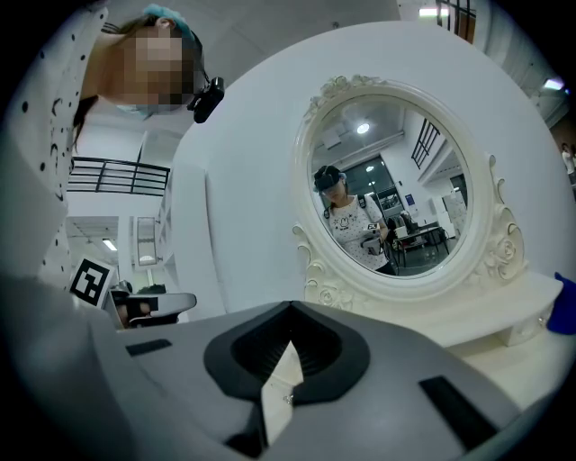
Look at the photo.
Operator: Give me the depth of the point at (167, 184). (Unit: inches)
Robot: 35.1in.
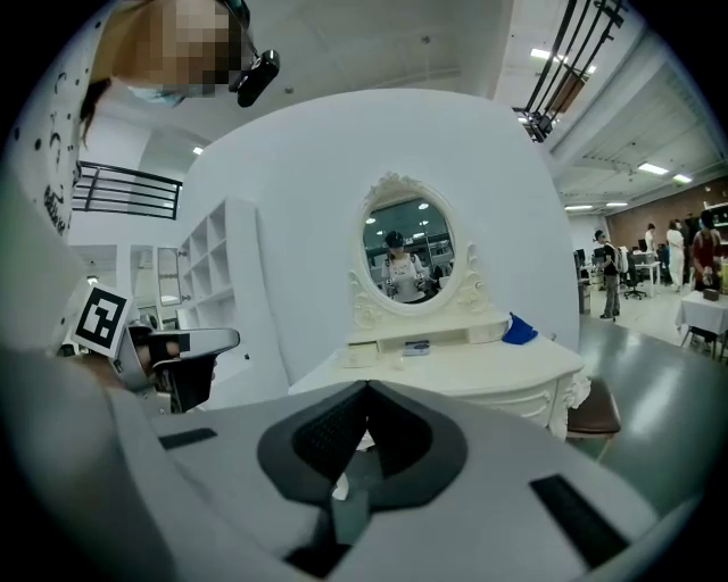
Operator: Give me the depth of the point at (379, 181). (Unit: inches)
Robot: 30.2in.
